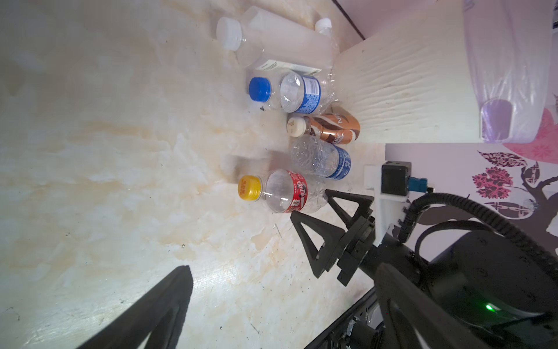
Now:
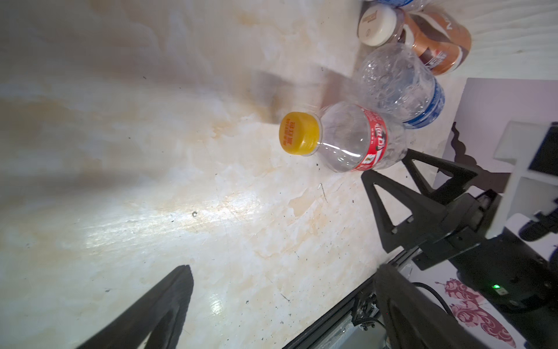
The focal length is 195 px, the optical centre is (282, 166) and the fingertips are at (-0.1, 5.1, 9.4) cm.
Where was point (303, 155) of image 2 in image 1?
[253, 201]
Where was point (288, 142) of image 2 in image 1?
[242, 193]
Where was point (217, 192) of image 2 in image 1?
[198, 230]
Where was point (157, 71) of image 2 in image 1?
[169, 161]
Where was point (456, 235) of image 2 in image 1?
[354, 249]
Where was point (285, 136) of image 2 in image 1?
[240, 189]
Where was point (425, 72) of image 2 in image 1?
[328, 148]
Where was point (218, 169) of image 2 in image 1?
[200, 214]
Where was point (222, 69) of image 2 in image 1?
[203, 156]
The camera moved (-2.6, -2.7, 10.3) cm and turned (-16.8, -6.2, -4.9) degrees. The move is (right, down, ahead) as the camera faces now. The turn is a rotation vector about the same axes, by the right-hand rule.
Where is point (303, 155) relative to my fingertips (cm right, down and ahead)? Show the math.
Same point in image 1: (253, 201)
Lens distortion: small
Without the rotation = (253, 201) rotated by (16.8, 6.2, 4.9) degrees = (274, 142)
Parallax in x = 274 − 303 = -29 px
Pixels from centre = 274 − 282 = -8 px
Depth = (focal length × move right − pixels from centre × move ahead) / parallax = (195 × (-2.6) − (-8) × 10.3) / (-29) = (-507 − (-82.4)) / (-29) = -424.6 / (-29) = 14.6 cm
Right of the camera = (x − centre x) × depth / focal length = (303 − 282) × 14.6 / 195 = 1.6 cm
Down from the camera = (y − centre y) × depth / focal length = (155 − 166) × 14.6 / 195 = -0.8 cm
From the fingertips = (right, down, depth) − fingertips = (1.6, -0.8, 14.6) − (-0.1, 5.1, 9.4) = (1.7, -5.9, 5.2) cm
Between the fingers? no
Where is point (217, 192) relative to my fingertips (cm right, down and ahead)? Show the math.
Same point in image 1: (198, 230)
Lens distortion: small, but non-square pixels can throw off triangulation
Depth ≈ 15.6 cm
Right of the camera = (x − centre x) × depth / focal length = (217 − 282) × 15.6 / 195 = -5.2 cm
Down from the camera = (y − centre y) × depth / focal length = (192 − 166) × 15.6 / 195 = 2.1 cm
From the fingertips = (right, down, depth) − fingertips = (-5.2, 2.1, 15.6) − (-0.1, 5.1, 9.4) = (-5.1, -3.0, 6.2) cm
Between the fingers? no
